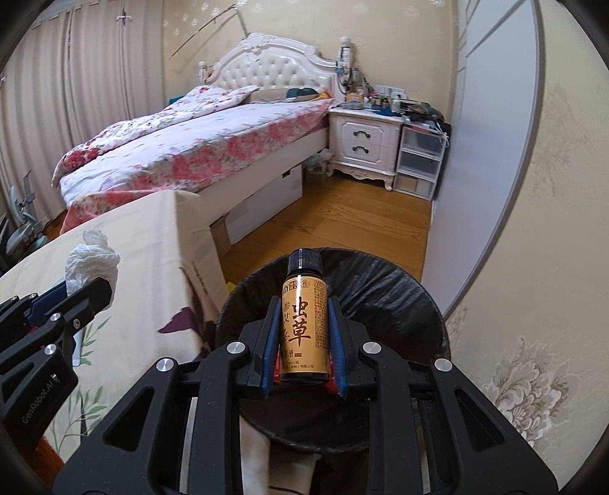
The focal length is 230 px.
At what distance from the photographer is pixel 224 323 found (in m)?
0.256

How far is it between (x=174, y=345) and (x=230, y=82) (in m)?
2.720

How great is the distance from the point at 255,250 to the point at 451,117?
1777 millimetres

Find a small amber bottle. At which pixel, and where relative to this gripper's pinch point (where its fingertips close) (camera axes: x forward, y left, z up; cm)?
(303, 324), offset (-2.9, 0.2, 0.2)

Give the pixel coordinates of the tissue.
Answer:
[90, 263]

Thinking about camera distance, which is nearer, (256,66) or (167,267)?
(167,267)

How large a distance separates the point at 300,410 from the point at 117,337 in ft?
0.693

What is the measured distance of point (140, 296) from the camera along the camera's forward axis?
0.190 metres

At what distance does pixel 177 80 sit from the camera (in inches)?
90.15

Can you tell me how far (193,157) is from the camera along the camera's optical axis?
0.739 metres

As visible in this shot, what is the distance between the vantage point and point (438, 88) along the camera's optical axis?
52.14 inches

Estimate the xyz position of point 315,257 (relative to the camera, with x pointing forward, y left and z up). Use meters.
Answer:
(0.128, -0.005, -0.006)

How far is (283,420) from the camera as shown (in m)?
0.197

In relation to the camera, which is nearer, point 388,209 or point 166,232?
point 166,232

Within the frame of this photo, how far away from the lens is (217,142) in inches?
32.18

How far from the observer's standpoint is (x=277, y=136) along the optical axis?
1133mm

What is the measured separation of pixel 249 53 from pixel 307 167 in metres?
1.537

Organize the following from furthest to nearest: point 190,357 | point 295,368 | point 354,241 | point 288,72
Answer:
point 288,72 → point 354,241 → point 190,357 → point 295,368

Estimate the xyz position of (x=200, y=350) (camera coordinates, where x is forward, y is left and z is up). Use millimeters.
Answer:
(158, 83, -81)

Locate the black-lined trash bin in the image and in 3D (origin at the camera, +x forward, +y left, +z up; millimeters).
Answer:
(400, 305), at (286, -125, -78)
